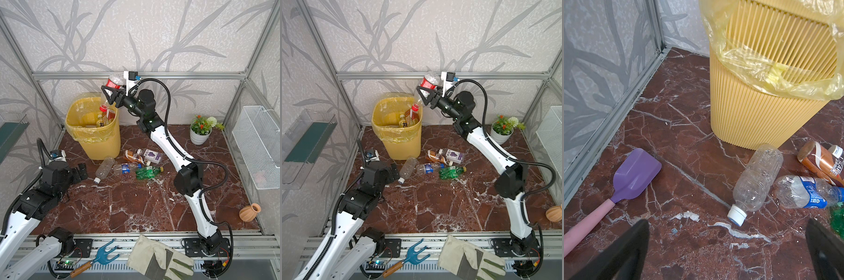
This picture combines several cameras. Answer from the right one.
<question>How much space is there between your fingertips and the blue-labelled bottle at pixel <809, 192>?
A) 27.9 cm B) 18.7 cm</question>
<answer>A)</answer>
<question>Which side of the fingers is the purple spatula at pixel <632, 176> on, and how far over?
A) 18.2 cm right B) 18.2 cm left</question>
<answer>B)</answer>
<question>Is the brown-labelled bottle at pixel <829, 167> inside 50 cm of the manipulator's finger tips?
A) No B) Yes</question>
<answer>B)</answer>
